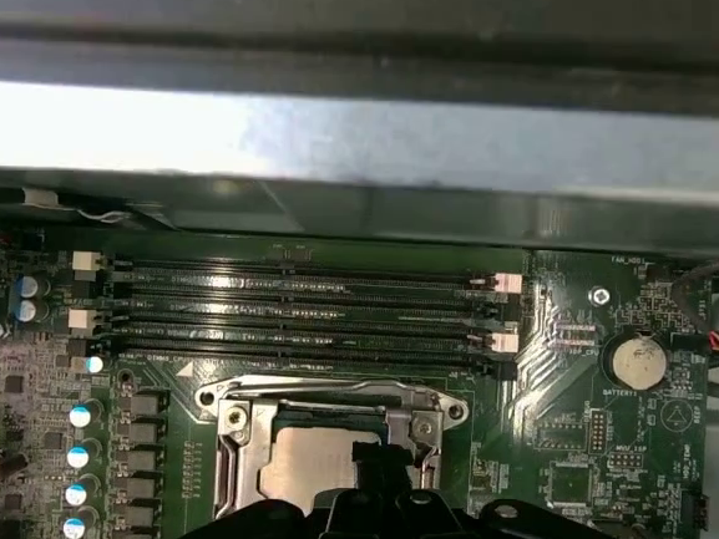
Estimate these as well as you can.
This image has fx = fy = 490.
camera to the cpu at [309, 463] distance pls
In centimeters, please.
approximately 18.0 centimeters
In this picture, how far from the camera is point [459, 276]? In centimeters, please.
approximately 18.7 centimeters
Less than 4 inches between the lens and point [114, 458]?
no
